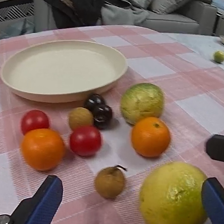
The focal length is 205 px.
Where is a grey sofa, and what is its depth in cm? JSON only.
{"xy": [170, 10], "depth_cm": 140.2}
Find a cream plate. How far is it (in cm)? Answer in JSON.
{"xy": [65, 70], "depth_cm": 31.4}
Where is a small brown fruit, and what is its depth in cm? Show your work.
Pixel: (110, 182)
Edges: (93, 181), (125, 182)
Size in pixels = sqrt((125 - 93)^2 + (182 - 181)^2) = 32 px
Real size: about 2.6 cm
Depth = focal length * real size / size in pixels = 205 * 2.6 / 32 = 16.7 cm
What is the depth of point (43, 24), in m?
1.058
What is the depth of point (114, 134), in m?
0.222
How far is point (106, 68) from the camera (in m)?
0.336
